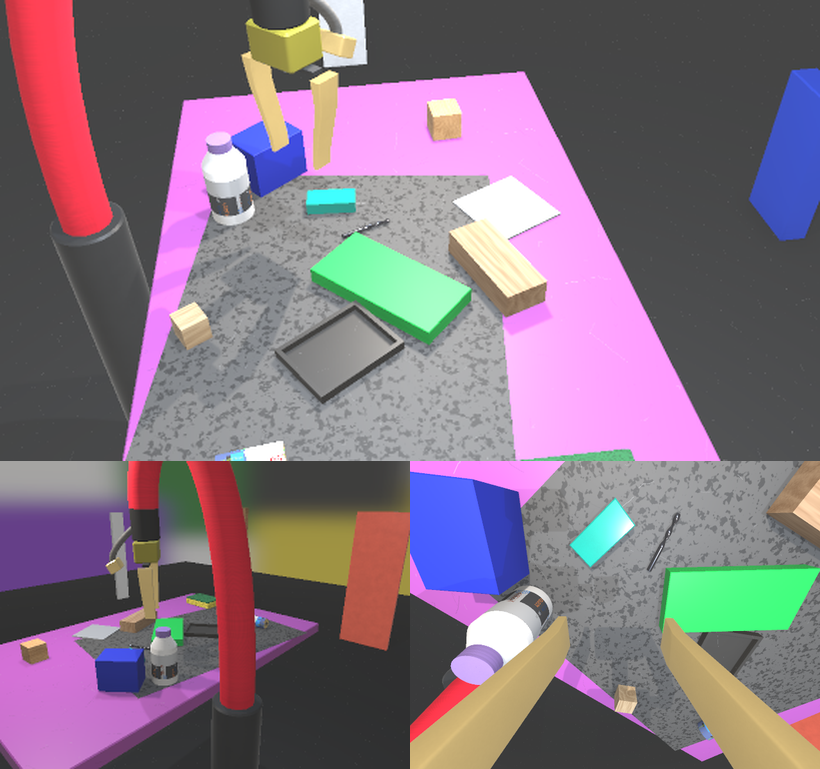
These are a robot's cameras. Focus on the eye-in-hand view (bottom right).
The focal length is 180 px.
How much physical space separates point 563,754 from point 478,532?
2573mm

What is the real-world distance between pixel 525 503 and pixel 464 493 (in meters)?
0.069

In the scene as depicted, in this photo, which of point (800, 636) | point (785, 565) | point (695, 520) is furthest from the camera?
point (800, 636)

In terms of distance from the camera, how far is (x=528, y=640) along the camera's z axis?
0.537 ft

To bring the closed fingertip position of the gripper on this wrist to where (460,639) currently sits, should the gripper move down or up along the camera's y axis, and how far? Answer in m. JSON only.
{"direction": "down", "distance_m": 0.159}

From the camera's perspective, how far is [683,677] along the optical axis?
0.091 metres

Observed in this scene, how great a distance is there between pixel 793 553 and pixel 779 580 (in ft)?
0.129

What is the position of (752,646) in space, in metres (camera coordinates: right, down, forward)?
(0.204, 0.047, 0.262)

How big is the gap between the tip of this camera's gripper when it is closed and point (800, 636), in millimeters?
316

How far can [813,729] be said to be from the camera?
1614 millimetres

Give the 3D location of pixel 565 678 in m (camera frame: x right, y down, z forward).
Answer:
(-0.084, 0.108, 0.299)

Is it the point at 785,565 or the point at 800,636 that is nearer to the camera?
the point at 785,565

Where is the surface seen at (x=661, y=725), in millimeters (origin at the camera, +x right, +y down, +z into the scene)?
(99, 231, 372)

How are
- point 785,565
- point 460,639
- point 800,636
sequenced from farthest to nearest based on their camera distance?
point 460,639
point 800,636
point 785,565

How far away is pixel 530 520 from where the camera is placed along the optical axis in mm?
185

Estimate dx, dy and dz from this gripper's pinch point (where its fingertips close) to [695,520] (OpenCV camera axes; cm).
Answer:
(8.5, -11.2, 7.0)

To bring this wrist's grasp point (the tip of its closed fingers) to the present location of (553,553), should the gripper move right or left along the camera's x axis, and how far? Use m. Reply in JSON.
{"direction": "left", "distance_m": 0.071}

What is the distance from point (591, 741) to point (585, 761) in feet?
1.496

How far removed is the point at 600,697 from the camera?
1.067ft

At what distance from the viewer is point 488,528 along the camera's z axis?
0.434 feet

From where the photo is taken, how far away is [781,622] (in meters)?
0.230

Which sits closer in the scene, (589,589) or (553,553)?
(553,553)

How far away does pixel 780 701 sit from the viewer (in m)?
0.344

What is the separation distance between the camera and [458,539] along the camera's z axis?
13.1cm

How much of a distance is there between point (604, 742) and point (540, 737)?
2.244ft

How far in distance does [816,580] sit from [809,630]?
8.3 cm
